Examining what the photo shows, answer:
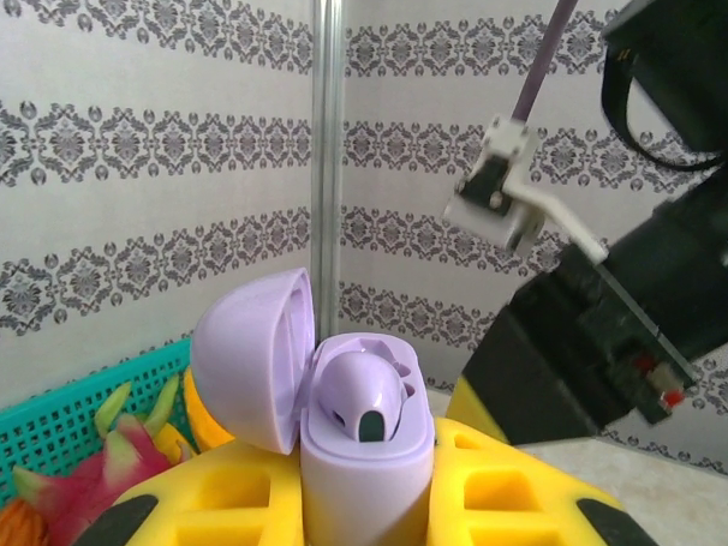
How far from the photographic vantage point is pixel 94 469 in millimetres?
359

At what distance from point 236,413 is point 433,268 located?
2.243ft

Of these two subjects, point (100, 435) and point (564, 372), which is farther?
point (100, 435)

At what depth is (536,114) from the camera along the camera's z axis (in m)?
0.61

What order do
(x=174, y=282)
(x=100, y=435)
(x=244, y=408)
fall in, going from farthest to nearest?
(x=174, y=282), (x=100, y=435), (x=244, y=408)

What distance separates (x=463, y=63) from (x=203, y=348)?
66.7 cm

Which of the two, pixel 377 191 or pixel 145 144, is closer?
pixel 145 144

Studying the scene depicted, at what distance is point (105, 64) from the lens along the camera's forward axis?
1.488ft

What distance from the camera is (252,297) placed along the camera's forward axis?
0.07 metres

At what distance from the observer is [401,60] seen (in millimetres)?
684

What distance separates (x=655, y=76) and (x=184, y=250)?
525 millimetres

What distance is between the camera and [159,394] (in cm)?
53.4

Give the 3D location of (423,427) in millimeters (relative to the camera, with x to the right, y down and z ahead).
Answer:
(9, 23, 69)

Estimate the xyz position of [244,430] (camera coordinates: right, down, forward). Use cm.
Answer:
(-1.7, 2.2, 6.7)

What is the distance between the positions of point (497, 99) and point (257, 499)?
0.65 metres

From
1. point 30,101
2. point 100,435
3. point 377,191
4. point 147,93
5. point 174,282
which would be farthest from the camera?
point 377,191

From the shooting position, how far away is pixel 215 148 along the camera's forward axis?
23.25 inches

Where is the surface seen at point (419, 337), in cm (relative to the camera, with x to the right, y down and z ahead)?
(9.2, 10.6, 77.8)

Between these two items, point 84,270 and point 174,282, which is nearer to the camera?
point 84,270

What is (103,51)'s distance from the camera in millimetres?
450

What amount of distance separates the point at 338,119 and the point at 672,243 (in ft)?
2.10

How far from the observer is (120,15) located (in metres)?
0.46

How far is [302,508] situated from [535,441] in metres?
0.14
